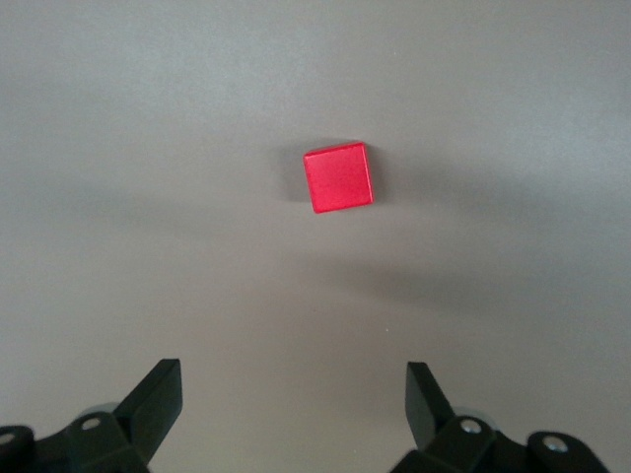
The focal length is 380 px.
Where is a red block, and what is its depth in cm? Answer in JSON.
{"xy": [338, 172], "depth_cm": 29.9}
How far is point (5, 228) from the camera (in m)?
0.38
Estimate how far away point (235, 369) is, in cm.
41.6
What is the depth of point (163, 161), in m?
0.35
